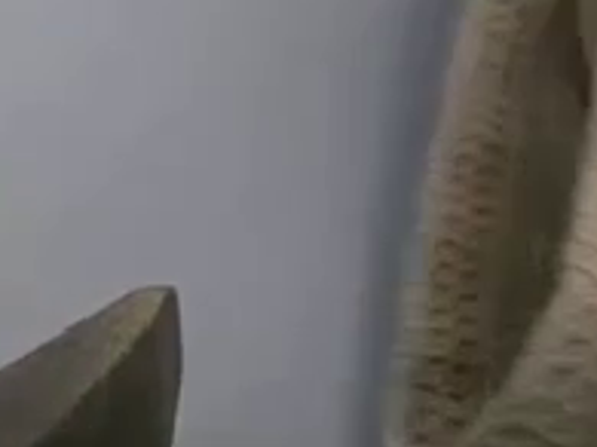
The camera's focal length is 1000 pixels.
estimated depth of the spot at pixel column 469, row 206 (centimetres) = 14.8
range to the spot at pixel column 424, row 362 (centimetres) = 13.3
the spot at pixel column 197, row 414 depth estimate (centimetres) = 12.4
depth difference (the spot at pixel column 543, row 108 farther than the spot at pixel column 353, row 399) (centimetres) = 2.9
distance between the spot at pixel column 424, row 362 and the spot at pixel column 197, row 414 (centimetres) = 3.1
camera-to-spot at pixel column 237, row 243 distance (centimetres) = 14.0
